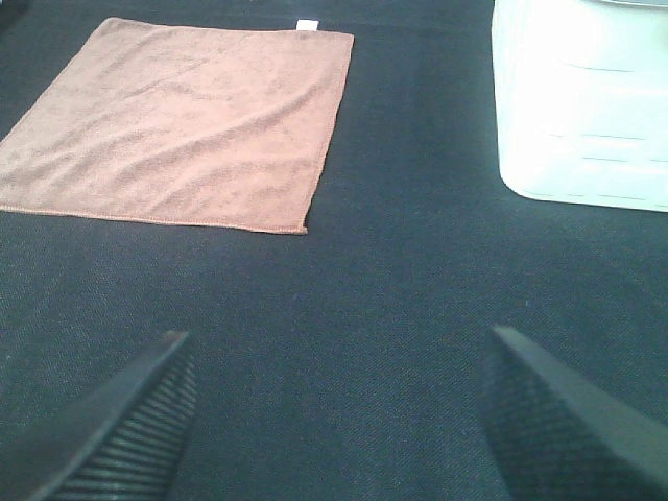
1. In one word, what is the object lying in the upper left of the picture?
Cloth
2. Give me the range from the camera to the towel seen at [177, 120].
21.8 inches
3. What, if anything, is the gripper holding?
Nothing
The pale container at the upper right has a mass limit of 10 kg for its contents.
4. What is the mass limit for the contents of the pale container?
10 kg
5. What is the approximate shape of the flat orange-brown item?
Roughly square
